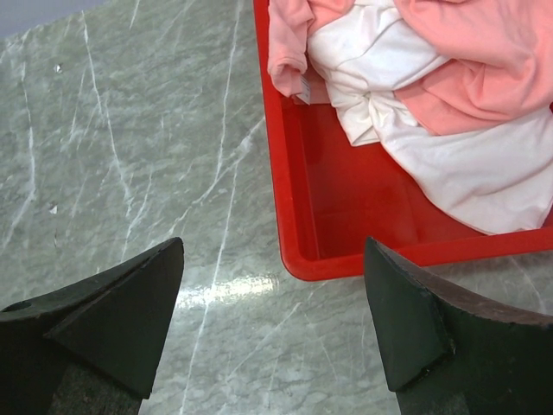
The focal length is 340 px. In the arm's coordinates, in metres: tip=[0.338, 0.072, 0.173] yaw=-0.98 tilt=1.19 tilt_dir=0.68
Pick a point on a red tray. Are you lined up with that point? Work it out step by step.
Red tray: pixel (340, 194)
Spot straight below the gripper: (304, 270)
Offset right in the picture ≈ 0.021 m
Offset up in the picture ≈ 0.078 m
Picture right, in the arm's axes = (cos(yaw), sin(yaw)) = (cos(-0.98), sin(-0.98)) = (0.557, -0.830)
Picture up, in the arm's axes = (-sin(yaw), cos(yaw)) = (0.830, 0.557)
Move = offset right × picture right + offset up × picture up = 0.021 × (0.557, -0.830) + 0.078 × (0.830, 0.557) = (0.076, 0.026) m
Goal = tip + move = (0.338, 0.072) + (0.076, 0.026) = (0.414, 0.098) m
Distance to move = √(0.076² + 0.026²) = 0.080 m
Lined up (within 0.02 m)? 0.080 ≥ 0.02, so no
